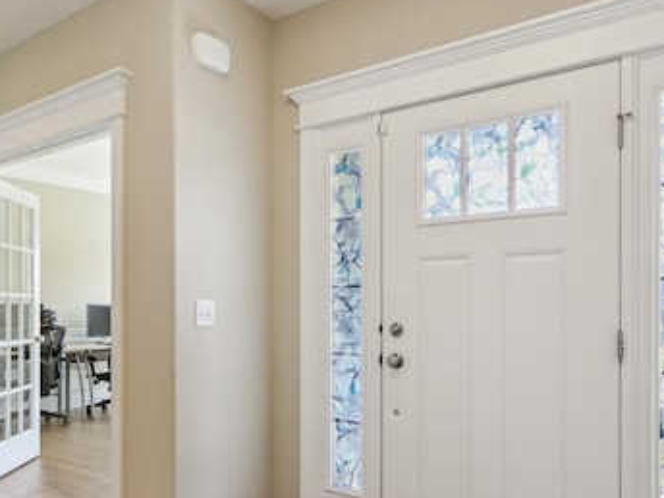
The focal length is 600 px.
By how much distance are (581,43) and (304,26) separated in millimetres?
1308

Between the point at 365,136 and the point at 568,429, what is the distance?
147cm

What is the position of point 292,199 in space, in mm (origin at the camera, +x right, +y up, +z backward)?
(-213, 241, -3064)

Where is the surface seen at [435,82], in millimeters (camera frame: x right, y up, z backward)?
(408, 688, -2701)

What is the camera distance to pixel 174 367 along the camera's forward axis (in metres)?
2.49

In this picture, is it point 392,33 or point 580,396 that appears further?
point 392,33

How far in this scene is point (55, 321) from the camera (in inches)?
235

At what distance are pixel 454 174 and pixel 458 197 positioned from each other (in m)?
0.10

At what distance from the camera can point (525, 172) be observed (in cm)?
253

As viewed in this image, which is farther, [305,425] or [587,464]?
[305,425]

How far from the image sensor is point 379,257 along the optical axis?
9.14 feet

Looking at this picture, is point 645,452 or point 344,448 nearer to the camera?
point 645,452

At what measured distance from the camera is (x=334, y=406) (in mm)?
2893

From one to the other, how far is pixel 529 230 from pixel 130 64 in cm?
186

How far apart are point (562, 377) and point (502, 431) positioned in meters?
0.31

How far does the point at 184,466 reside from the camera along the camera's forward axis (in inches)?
98.3

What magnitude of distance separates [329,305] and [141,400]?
0.99 m

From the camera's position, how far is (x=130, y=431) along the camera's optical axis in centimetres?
259

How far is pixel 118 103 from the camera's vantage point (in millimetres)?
2726

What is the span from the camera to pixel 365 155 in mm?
2856

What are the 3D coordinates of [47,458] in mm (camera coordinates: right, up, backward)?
(-2156, -1591, -4188)
